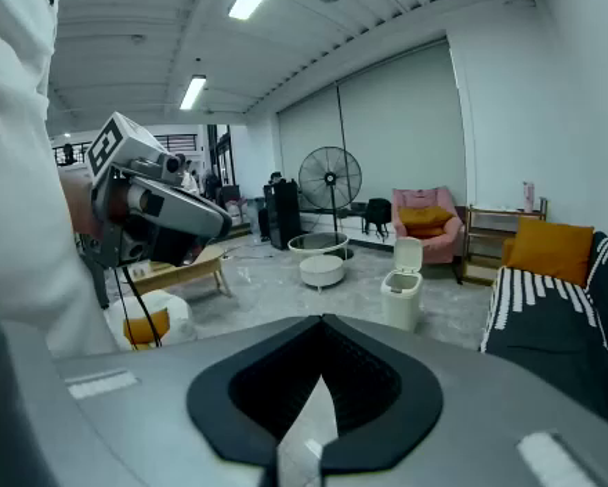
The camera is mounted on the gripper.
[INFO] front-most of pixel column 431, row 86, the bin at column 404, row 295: bin at column 404, row 295
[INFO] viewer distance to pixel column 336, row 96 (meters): 2.78
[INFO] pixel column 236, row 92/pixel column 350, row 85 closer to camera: pixel column 350, row 85
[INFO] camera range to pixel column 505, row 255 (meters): 1.10
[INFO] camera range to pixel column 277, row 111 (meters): 3.93
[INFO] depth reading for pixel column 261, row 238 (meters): 4.21
